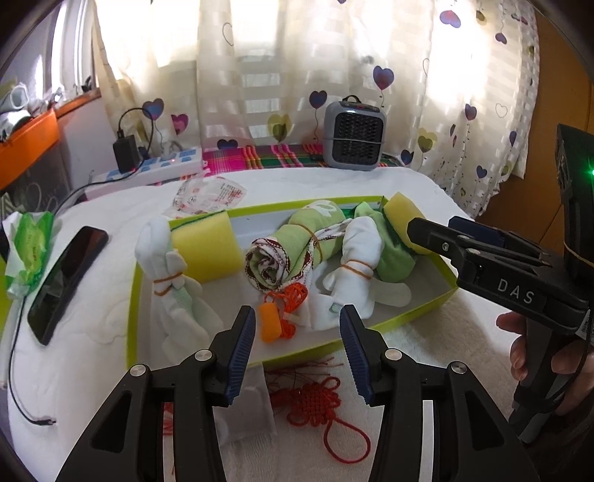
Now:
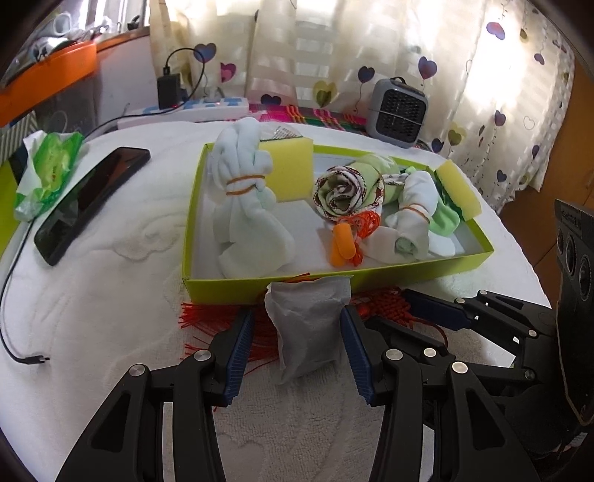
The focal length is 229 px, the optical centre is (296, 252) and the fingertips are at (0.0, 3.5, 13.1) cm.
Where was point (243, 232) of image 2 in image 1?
[172, 326]
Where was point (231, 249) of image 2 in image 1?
[168, 339]
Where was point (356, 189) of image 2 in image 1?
[277, 263]
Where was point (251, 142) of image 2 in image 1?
[161, 247]
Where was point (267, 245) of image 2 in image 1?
[191, 337]
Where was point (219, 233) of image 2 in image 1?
[159, 324]
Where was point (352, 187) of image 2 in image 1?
[274, 261]
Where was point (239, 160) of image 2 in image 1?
[153, 265]
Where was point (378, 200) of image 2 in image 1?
[305, 268]
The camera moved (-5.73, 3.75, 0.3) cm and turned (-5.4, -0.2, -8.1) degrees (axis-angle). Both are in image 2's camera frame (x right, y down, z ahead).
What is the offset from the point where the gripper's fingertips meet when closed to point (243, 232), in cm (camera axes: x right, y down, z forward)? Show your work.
In image 1: (172, 326)
Lens distortion: too large to triangulate
Estimated depth ~ 13.0 cm
Right of the camera = (x - centre x) * depth / focal length = (243 - 296) * 13.0 / 229 = -3.0 cm
Down from the camera = (y - centre y) * depth / focal length = (232 - 252) * 13.0 / 229 = -1.1 cm
From the fingertips = (right, down, depth) - fingertips = (-3.0, -1.1, 13.0) - (0.0, 3.5, 13.1) = (-3.0, -4.6, -0.1) cm
Between the fingers? no
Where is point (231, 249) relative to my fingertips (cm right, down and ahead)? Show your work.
In image 1: (168, 339)
Lens distortion: too large to triangulate
Estimated depth ~ 13.8 cm
Right of the camera = (x - centre x) * depth / focal length = (231 - 296) * 13.8 / 229 = -3.9 cm
Down from the camera = (y - centre y) * depth / focal length = (249 - 252) * 13.8 / 229 = -0.2 cm
From the fingertips = (right, down, depth) - fingertips = (-3.9, -0.2, 13.8) - (0.0, 3.5, 13.1) = (-3.9, -3.7, 0.7) cm
Between the fingers? no
